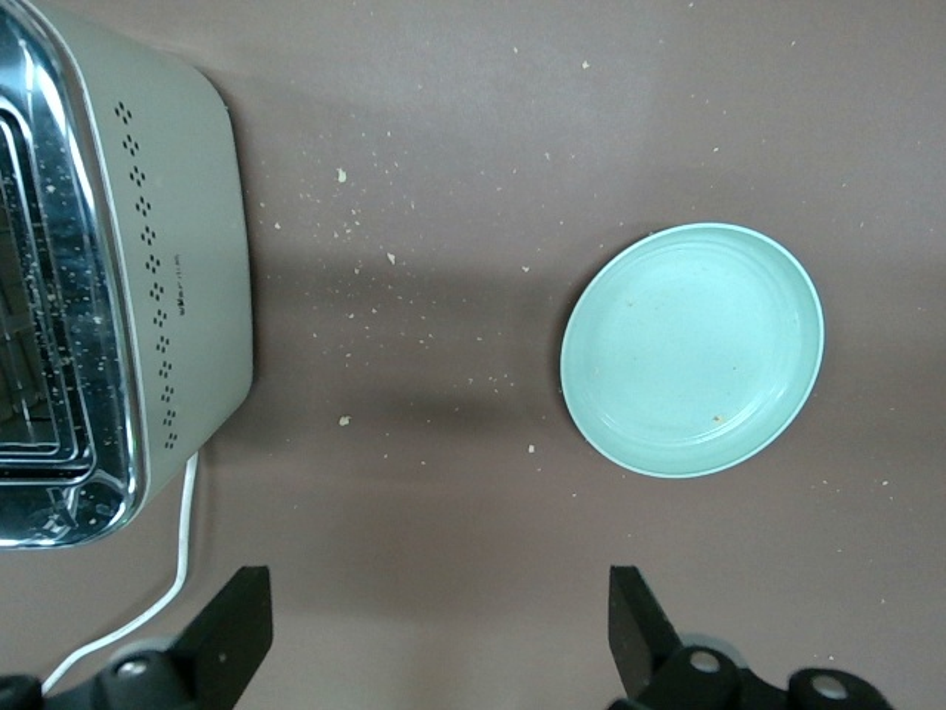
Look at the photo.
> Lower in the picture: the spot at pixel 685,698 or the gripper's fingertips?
the spot at pixel 685,698
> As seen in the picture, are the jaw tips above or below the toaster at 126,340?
below
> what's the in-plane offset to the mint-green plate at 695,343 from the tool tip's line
17.8cm right, 5.1cm up
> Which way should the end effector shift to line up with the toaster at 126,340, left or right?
left
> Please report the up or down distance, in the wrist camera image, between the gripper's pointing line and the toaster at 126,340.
6.3cm up
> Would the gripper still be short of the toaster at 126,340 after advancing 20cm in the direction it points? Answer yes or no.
no
